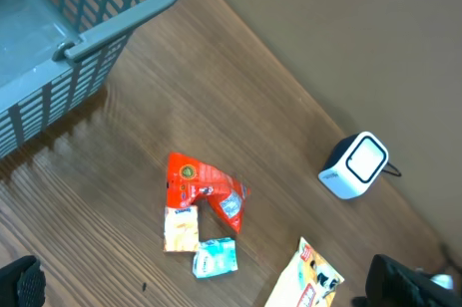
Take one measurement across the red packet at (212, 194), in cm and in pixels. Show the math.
True span ≈ 13.7 cm
Endpoints: (166, 177), (244, 206)
Apparent span = √((244 - 166)² + (206 - 177)²) = 83 px
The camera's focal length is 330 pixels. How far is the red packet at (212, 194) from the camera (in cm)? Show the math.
Depth = focal length · true span / apparent span = 330 · 13.7 / 83 = 54.5 cm
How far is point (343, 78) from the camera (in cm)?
68.0
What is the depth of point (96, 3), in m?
0.439
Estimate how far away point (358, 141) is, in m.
0.651
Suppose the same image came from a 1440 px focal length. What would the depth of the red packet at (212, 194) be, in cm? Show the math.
Depth = focal length · true span / apparent span = 1440 · 13.7 / 83 = 237.7 cm
